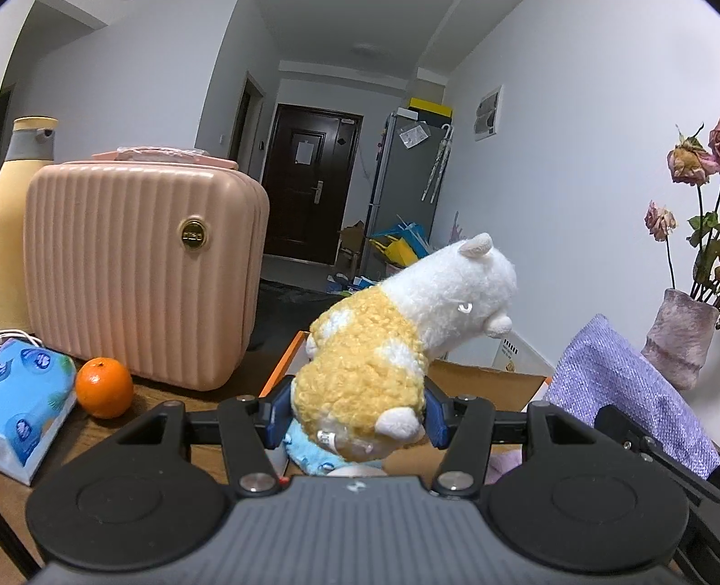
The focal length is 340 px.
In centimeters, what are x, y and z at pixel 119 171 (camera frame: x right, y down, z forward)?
(-22.8, -11.7, 24.9)

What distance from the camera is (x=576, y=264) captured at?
1.01 metres

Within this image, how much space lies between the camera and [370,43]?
113.77 inches

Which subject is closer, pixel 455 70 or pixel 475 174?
pixel 475 174

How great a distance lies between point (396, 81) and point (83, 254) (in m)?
4.47

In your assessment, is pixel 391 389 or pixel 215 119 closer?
pixel 391 389

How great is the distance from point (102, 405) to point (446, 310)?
0.989 ft

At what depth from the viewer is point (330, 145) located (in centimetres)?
426.1

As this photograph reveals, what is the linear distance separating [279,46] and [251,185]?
4157mm

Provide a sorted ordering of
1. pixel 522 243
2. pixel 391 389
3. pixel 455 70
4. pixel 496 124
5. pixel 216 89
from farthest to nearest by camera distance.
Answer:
pixel 455 70
pixel 216 89
pixel 496 124
pixel 522 243
pixel 391 389

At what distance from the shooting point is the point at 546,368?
1.06m

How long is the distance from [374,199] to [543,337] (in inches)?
78.76

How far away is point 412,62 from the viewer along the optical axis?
315.2 cm

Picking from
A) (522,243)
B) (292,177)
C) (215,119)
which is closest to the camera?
(522,243)

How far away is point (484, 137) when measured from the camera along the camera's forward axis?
1.94 meters

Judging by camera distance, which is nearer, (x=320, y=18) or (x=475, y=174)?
(x=475, y=174)

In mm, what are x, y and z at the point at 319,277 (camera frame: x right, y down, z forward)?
(-477, -174, 4028)

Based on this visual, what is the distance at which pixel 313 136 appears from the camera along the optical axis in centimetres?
421.0

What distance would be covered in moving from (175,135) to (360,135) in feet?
8.90

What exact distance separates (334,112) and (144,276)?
4.52 meters

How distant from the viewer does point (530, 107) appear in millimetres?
1375

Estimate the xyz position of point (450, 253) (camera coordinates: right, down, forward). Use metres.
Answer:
(0.043, -0.019, 0.156)

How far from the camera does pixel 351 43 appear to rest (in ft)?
9.70
